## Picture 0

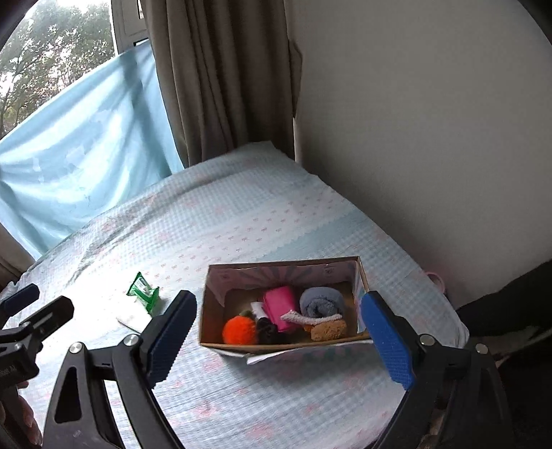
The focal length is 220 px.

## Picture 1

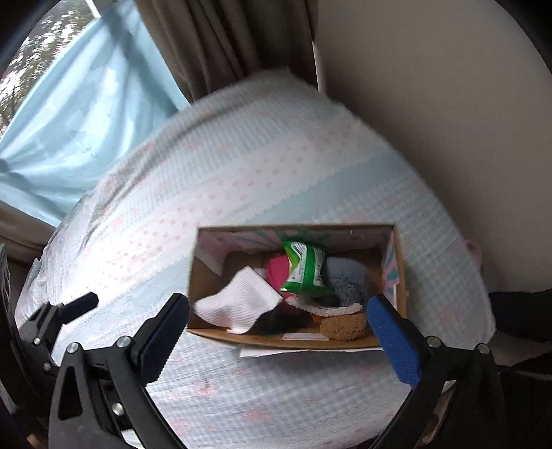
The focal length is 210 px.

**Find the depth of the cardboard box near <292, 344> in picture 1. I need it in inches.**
9.7 inches.

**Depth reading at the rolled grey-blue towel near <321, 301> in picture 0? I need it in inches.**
15.3 inches.

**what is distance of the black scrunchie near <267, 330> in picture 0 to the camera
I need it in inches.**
14.8 inches.

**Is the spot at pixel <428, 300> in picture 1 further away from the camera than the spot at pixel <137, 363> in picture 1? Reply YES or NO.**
YES.

